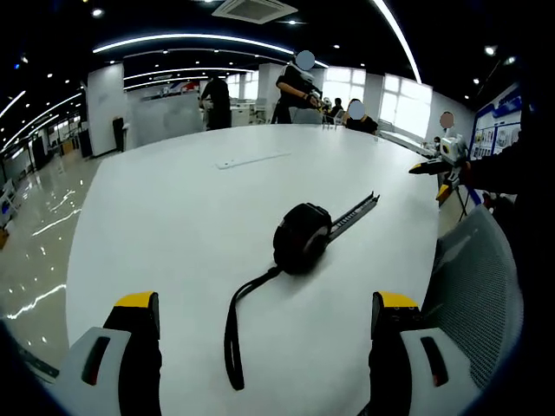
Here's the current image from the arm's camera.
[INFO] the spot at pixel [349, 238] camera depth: 12 inches.
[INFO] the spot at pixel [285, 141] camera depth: 33 inches.
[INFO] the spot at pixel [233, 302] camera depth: 8 inches.
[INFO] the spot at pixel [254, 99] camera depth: 200 inches.
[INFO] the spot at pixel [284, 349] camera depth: 6 inches.
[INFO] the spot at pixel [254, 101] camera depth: 186 inches.
